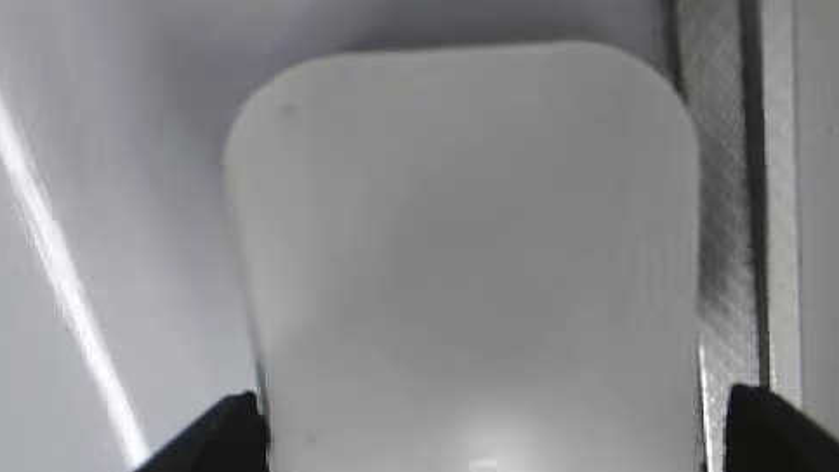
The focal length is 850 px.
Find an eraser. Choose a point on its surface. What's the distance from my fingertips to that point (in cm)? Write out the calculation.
Where the fingertips would meet: pixel (492, 450), depth ≈ 12.1 cm
Eraser: pixel (482, 406), depth ≈ 11.8 cm
Ahead = object depth − fingertip depth = 11.8 − 12.1 = -0.3 cm
Right of the fingertips ≈ -0.1 cm
Down from the fingertips ≈ -0.7 cm
Straight-line distance = √(ahead² + right² + down²) = √((-0.3)² + (-0.1)² + (-0.7)²) = 0.8 cm
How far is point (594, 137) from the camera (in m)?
0.11
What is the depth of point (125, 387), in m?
0.16
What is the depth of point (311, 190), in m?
0.11
